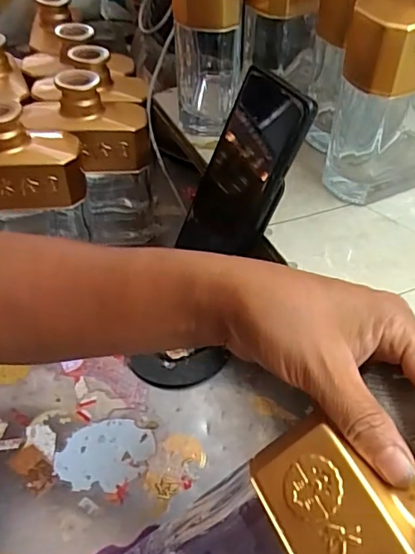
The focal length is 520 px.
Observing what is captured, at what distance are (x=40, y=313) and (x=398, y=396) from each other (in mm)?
197

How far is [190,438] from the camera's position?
0.410m

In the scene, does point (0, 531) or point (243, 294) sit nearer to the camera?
point (243, 294)

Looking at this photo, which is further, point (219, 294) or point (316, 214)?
point (316, 214)

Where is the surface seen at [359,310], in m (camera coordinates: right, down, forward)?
(0.071, 0.016, 0.239)

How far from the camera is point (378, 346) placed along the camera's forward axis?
0.240m

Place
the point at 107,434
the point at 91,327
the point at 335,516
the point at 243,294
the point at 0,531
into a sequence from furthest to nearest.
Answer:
the point at 107,434
the point at 0,531
the point at 91,327
the point at 243,294
the point at 335,516

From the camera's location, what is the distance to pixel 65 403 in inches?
16.73

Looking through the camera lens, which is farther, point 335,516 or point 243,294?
point 243,294

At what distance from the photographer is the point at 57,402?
42.6cm

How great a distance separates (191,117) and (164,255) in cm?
23.5

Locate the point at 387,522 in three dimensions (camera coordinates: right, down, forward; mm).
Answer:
(73, 100, 206)

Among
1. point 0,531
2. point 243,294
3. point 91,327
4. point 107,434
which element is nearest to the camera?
point 243,294

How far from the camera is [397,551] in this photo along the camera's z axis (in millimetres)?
201

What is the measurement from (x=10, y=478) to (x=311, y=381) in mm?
259

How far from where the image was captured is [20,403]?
0.427 m

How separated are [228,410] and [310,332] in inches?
8.34

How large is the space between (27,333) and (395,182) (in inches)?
11.57

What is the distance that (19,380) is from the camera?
1.444 ft

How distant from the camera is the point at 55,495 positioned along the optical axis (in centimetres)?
37.7

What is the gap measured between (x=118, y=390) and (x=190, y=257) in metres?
0.201

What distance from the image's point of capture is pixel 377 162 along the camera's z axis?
1.338 ft

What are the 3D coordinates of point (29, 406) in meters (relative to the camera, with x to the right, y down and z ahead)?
(-0.139, 0.102, 0.425)
